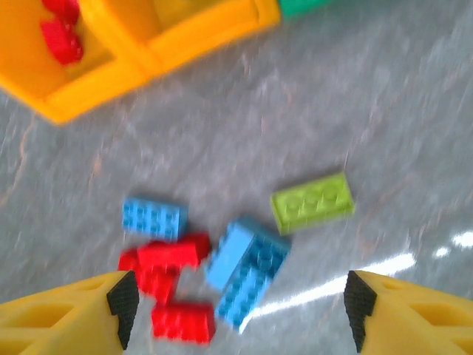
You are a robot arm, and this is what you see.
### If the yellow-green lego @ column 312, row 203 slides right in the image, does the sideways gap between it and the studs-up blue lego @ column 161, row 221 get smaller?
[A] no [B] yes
A

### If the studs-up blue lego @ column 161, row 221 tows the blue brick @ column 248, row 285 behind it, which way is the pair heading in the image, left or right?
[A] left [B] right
A

